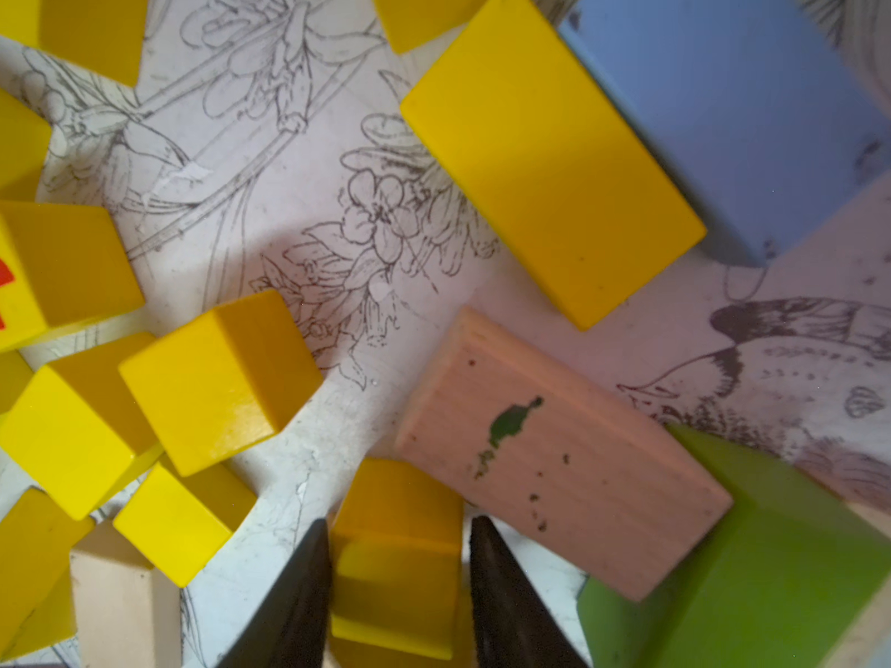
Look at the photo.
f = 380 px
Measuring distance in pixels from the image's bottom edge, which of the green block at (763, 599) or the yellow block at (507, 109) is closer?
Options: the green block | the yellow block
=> the green block
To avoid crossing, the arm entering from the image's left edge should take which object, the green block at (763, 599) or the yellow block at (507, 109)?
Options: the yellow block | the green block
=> the yellow block
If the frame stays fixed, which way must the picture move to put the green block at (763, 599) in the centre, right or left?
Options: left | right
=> left
